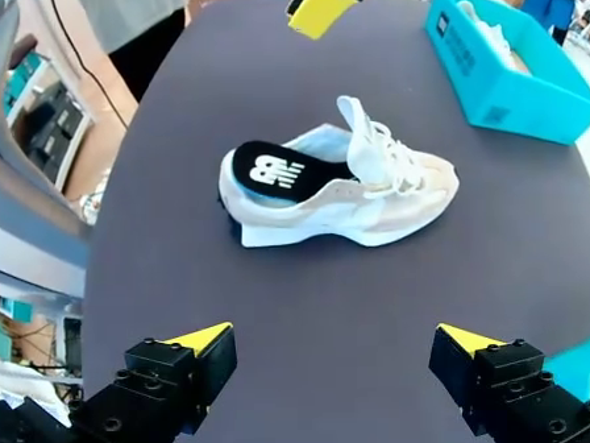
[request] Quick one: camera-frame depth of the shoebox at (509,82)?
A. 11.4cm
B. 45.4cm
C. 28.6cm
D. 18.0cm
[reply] C
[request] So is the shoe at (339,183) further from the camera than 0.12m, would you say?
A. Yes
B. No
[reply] A
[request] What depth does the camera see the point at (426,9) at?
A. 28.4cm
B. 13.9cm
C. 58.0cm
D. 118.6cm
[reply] C
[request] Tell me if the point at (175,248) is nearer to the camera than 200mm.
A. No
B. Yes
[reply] A
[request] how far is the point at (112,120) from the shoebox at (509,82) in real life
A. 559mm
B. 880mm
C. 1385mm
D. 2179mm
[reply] D
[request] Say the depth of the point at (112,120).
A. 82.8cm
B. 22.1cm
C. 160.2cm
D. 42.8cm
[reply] C
